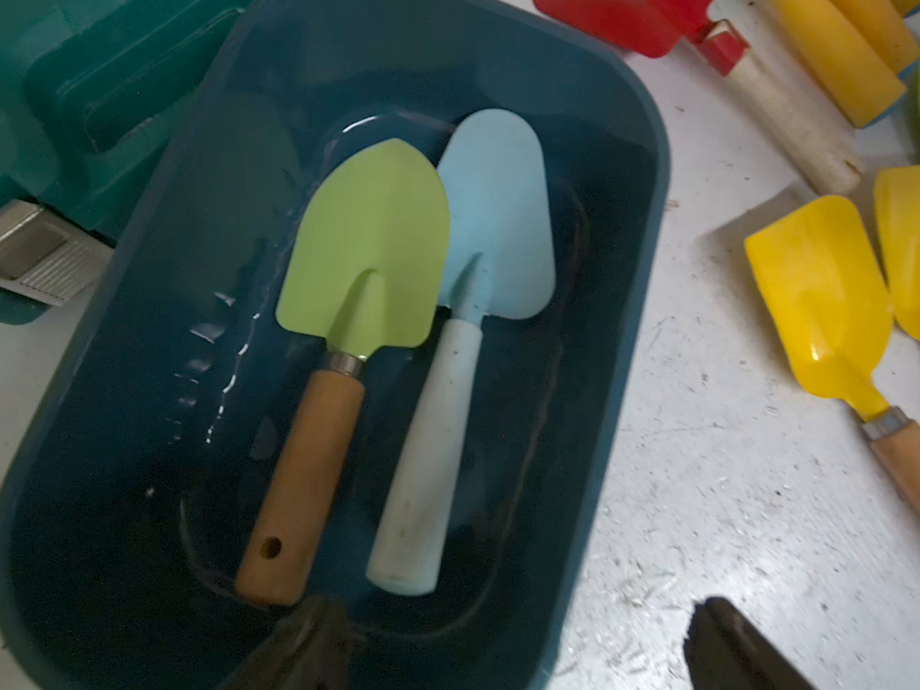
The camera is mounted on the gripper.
* **the bright green shovel at (358, 296) vert. offset from the tool axis, wrist cam:** Up: 2.0 centimeters
* **lateral move to align with the bright green shovel at (358, 296):** Left: 7.2 centimeters
* **the white handle at (399, 569) side-to-side offset from the gripper axis:** Left: 4.2 centimeters
* **gripper advance to level with the bright green shovel at (358, 296):** 13.2 centimeters
* **the white handle at (399, 569) forward offset from the jaw tips along the approach axis:** 5.0 centimeters
